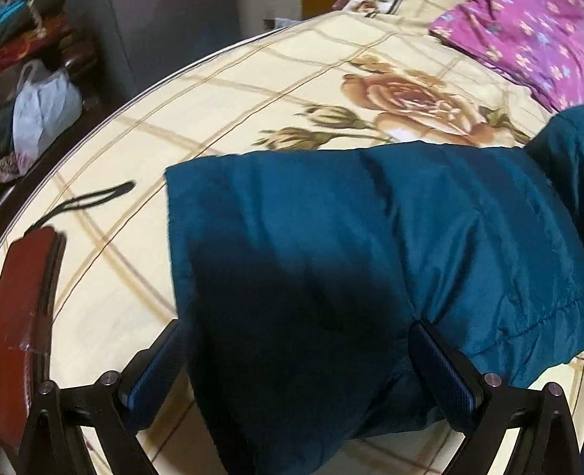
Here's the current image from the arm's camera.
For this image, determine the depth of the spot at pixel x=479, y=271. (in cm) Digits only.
9.9
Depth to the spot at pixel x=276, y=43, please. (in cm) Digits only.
30.4
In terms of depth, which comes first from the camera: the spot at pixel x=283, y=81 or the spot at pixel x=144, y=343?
spot at pixel x=144, y=343
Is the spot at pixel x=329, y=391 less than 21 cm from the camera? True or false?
true
